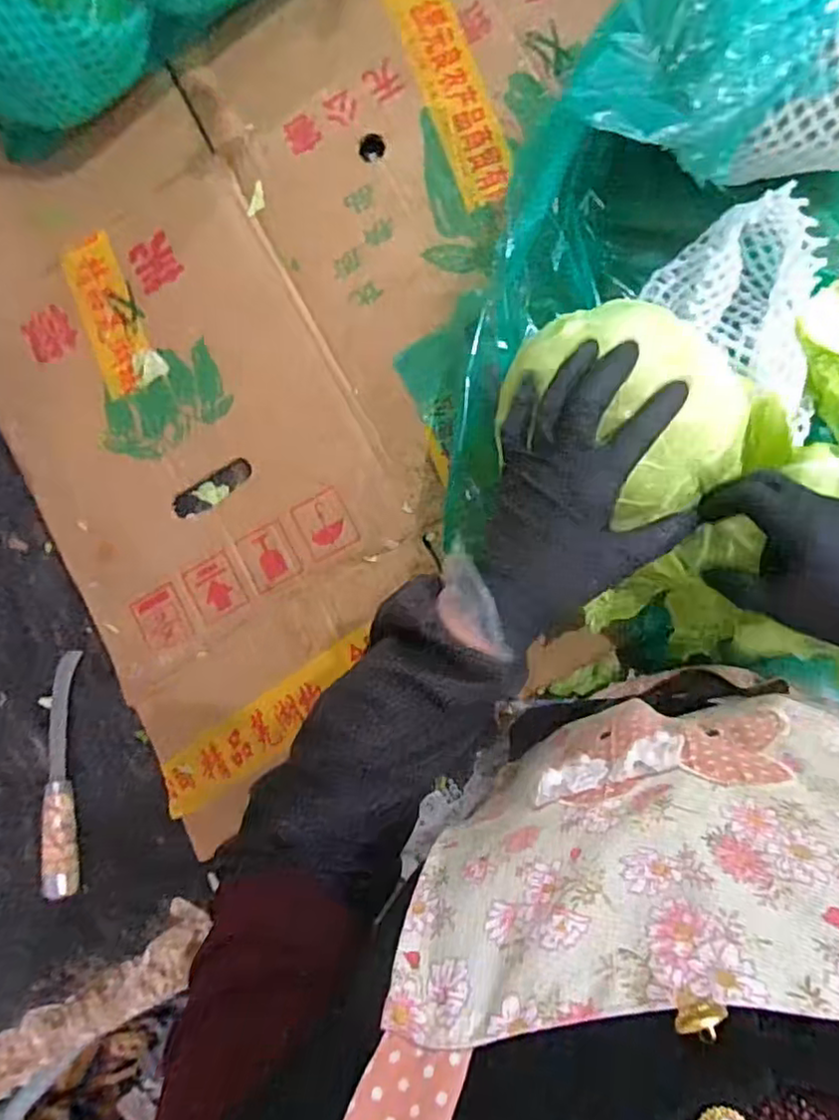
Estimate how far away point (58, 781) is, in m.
0.55
